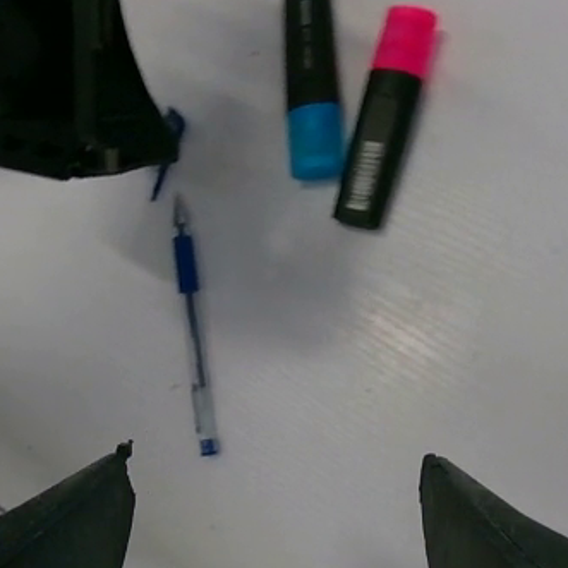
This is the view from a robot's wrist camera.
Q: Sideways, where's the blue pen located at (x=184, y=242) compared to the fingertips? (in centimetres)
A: left 5.4 centimetres
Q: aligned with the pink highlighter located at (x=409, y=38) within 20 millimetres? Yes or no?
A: no
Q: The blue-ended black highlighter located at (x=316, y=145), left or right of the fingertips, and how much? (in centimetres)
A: right 1.2 centimetres
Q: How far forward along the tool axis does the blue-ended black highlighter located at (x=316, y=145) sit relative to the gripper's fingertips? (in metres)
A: 0.212 metres
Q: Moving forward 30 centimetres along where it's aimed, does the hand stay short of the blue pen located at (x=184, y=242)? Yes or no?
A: no
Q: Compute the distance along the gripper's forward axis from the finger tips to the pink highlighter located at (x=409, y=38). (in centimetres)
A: 24.3 centimetres
